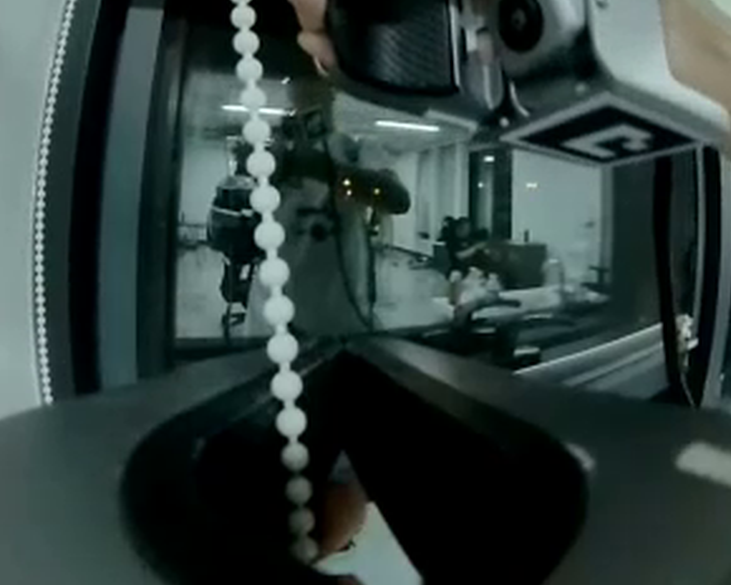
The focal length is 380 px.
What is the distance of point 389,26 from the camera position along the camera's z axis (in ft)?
0.357

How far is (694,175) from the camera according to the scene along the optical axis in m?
0.485

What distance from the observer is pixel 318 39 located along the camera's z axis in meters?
0.109

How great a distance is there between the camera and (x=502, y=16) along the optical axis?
0.094 meters

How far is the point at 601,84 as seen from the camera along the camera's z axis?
8.8 centimetres

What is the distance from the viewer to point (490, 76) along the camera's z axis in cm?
11.7

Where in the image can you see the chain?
[263, 172]

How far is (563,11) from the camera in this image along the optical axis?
80 millimetres

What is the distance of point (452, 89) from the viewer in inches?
4.59
